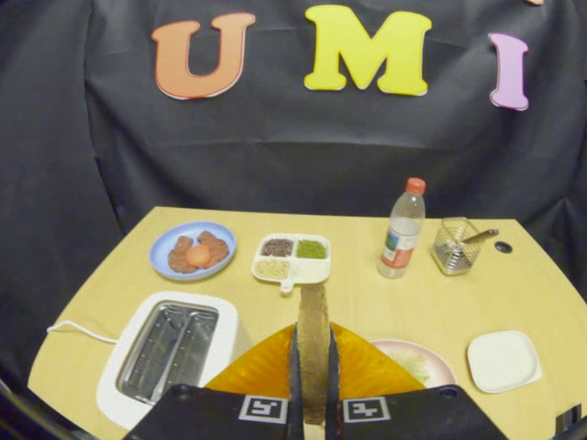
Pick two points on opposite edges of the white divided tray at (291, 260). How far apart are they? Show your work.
Physical span: about 16.3 cm
Edges: (253, 264), (331, 264)
Apparent span = 331 - 253 = 78 px
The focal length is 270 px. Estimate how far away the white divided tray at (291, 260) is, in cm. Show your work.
Depth = focal length * physical span / apparent span = 270 * 16.3 / 78 = 56.4 cm
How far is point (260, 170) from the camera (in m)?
0.808
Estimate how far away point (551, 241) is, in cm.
84.0
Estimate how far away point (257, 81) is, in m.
0.681
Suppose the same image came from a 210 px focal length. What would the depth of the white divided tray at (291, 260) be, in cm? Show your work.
Depth = focal length * physical span / apparent span = 210 * 16.3 / 78 = 43.9 cm
